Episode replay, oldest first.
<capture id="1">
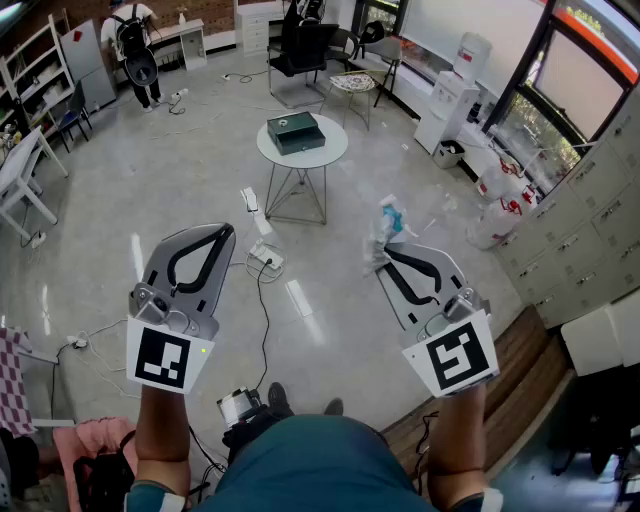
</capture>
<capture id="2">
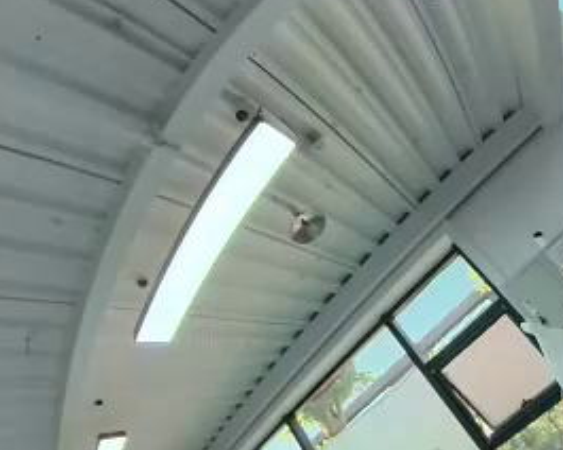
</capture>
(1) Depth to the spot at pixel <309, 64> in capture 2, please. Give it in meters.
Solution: around 2.0 metres
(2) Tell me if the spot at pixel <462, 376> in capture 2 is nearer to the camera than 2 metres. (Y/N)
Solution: N
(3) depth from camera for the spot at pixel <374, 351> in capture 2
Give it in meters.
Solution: around 3.5 metres
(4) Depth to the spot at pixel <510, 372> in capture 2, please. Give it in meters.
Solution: around 2.4 metres
